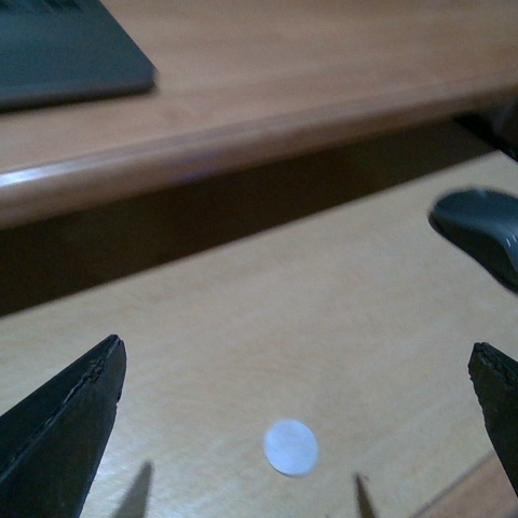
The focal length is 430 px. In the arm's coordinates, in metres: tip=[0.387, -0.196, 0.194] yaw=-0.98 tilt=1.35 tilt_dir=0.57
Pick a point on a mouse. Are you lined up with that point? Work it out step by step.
Mouse: at (505, 232)
Going straight down, the gripper lands at: (246, 506)
Error right in the image ≈ 0.156 m
Error up in the image ≈ 0.154 m
Image right, in the arm's axes = (cos(yaw), sin(yaw)) = (cos(-0.98), sin(-0.98)) = (0.557, -0.830)
Image up, in the arm's axes = (-sin(yaw), cos(yaw)) = (0.830, 0.557)
Move = error right × image right + error up × image up = 0.156 × (0.557, -0.830) + 0.154 × (0.830, 0.557) = (0.215, -0.044) m
New position = tip + move = (0.387, -0.196) + (0.215, -0.044) = (0.602, -0.240) m
Length of the move = √(0.215² + (-0.044)²) = 0.219 m
Lined up (within 0.02 m)? 0.219 ≥ 0.02, so no
